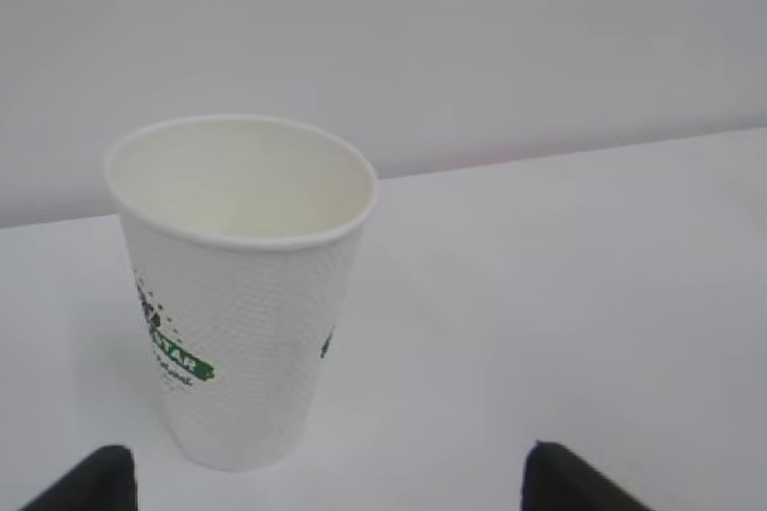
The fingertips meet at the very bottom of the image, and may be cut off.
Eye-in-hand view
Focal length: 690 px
### What horizontal-and-vertical displacement aligns the gripper with the cup in inches? Round it. Tell me briefly.
Approximately 1 inch left and 0 inches up.

### Along the approach direction, how far is the cup past the fingertips in inches? Round it. Tell me briefly.
4 inches from the fingertips.

